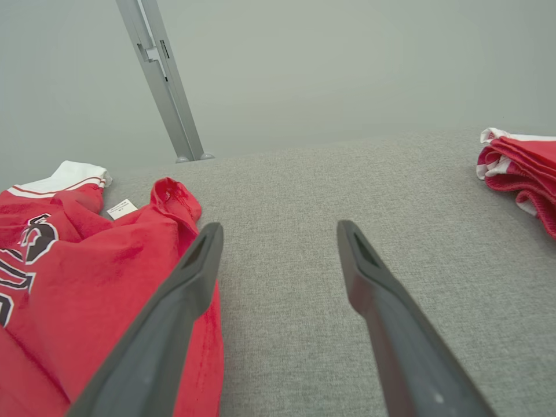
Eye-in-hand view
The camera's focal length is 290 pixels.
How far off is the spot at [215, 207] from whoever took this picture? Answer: 30.2 cm.
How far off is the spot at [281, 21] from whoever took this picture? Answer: 55.8 cm.
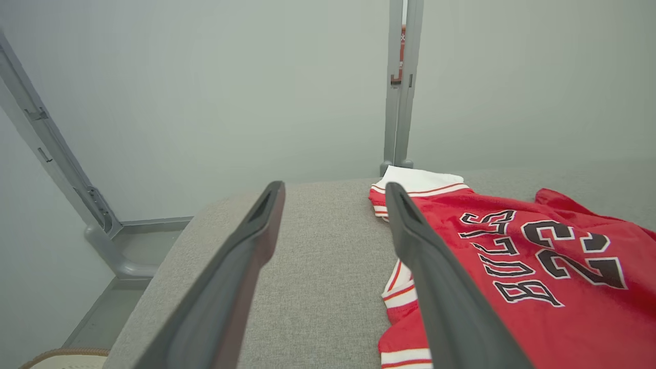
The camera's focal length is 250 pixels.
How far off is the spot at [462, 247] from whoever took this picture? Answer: 30.5 cm.
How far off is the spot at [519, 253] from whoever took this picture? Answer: 30.3 cm.
